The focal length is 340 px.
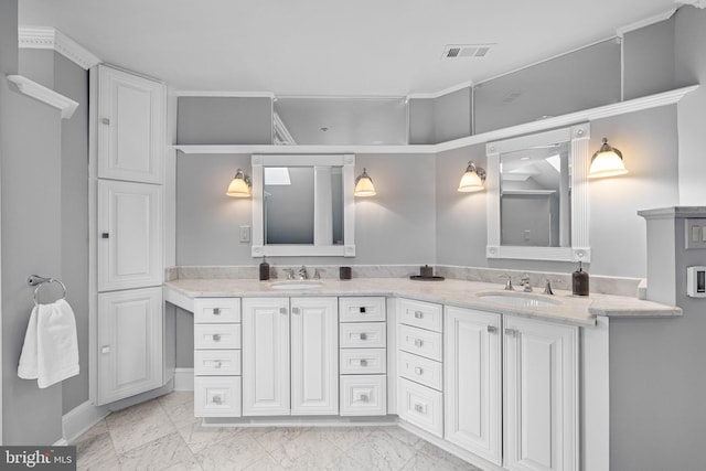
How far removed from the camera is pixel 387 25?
2.00 meters

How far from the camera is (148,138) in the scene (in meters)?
2.64

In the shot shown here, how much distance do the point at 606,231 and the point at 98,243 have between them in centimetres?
334

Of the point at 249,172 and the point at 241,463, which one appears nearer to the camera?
the point at 241,463

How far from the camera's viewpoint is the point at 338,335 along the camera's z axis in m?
2.30

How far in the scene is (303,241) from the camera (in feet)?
9.61

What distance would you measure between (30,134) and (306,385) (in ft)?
6.67

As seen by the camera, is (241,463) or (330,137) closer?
(241,463)

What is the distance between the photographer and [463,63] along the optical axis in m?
2.44

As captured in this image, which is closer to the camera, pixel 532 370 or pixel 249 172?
pixel 532 370

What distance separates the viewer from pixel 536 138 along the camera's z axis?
2365 mm

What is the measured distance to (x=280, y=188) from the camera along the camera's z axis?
2910mm

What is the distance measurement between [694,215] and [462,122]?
5.49ft

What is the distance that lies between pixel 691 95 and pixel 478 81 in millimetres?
1286

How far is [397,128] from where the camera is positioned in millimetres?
3027

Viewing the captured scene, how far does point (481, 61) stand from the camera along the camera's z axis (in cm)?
241

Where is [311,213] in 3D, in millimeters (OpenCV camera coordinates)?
(-355, -189, 2932)

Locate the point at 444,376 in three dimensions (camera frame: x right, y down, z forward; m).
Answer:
(0.54, 0.84, 2.04)

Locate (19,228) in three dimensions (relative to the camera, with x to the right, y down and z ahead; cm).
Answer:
(-153, -3, 156)

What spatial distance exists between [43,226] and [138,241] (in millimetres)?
918

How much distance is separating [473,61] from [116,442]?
11.4 ft

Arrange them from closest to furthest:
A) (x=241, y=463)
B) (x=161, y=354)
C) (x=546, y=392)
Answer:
(x=546, y=392) < (x=241, y=463) < (x=161, y=354)

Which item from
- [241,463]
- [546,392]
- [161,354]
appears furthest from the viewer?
[161,354]
